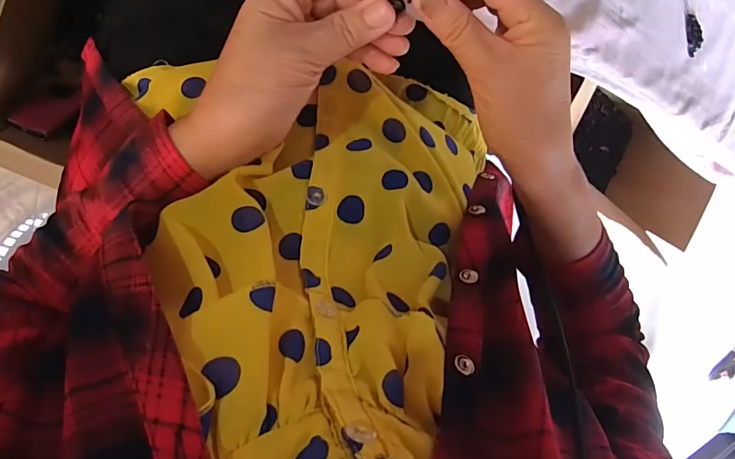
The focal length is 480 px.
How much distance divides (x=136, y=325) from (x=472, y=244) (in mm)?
230

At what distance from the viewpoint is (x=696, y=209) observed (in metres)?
0.844

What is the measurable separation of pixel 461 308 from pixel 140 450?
19.4 centimetres

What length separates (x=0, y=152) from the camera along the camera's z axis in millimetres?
532

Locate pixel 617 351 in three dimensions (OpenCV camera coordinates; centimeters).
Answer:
(19.5, 9.5, 32.4)

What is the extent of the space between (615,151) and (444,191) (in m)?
0.918

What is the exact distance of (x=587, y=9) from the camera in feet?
1.151

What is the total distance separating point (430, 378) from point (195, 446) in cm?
11.7

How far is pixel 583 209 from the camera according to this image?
279 mm

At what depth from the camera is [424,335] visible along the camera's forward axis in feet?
0.786

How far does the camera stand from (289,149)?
32.4 cm

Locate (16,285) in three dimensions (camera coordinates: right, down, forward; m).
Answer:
(-0.226, 0.042, 0.248)

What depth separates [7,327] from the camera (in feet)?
0.717

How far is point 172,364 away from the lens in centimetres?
16.6

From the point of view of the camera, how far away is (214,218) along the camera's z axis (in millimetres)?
257

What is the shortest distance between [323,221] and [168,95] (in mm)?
155

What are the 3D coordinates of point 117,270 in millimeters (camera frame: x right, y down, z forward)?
(-114, 21, 198)
